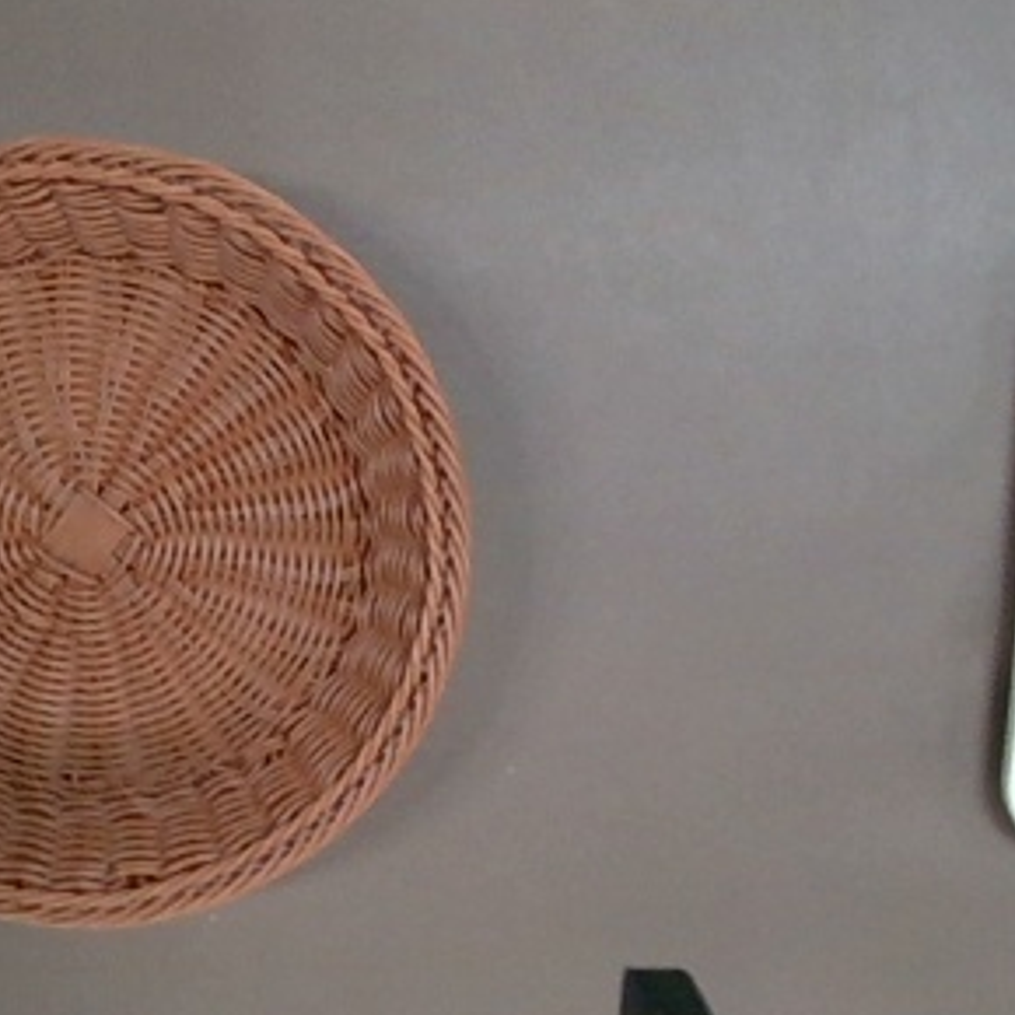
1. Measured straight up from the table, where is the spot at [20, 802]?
0.02 m.
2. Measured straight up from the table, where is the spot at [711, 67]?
0.00 m.
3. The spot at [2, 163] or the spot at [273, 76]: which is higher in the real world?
The spot at [2, 163].
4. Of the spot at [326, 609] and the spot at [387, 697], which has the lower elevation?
The spot at [326, 609].
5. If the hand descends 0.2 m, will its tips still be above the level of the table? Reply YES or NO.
YES.
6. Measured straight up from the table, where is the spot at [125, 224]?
0.04 m.
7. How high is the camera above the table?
0.55 m.
